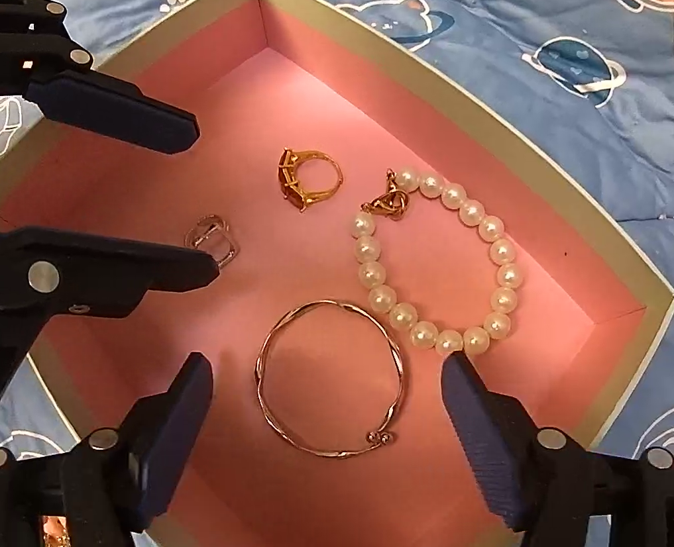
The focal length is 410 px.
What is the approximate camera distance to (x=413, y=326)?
13.7cm

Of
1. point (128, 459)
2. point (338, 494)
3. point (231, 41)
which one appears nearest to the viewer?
point (128, 459)

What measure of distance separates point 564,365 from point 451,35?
0.525 ft

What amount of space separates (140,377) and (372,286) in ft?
0.302

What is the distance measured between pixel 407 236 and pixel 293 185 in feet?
0.152

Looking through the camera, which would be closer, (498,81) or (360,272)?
(360,272)

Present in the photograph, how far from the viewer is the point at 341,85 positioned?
0.157 meters

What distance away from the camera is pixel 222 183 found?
156 millimetres

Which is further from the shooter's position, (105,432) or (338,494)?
(338,494)

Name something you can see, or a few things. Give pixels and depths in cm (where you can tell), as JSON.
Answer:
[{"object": "pink-lined box", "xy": [651, 300], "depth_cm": 10.1}, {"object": "thin bangle", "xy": [330, 379]}, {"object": "small silver ring", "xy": [212, 235]}, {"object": "blue space-bear quilt", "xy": [658, 55]}, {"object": "pearl bracelet", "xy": [499, 253]}]

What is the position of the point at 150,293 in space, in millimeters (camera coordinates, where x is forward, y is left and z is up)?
(145, 71, -8)

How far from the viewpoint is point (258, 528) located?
0.121 m

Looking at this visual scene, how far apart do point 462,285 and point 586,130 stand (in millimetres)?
103

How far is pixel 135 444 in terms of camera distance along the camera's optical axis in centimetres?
7.2

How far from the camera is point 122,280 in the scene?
0.284 ft

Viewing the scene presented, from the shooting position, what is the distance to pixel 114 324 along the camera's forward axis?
14.2 cm

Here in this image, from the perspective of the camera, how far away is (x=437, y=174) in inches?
5.79

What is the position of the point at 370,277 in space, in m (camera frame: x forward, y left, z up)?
(0.141, -0.011, -0.001)
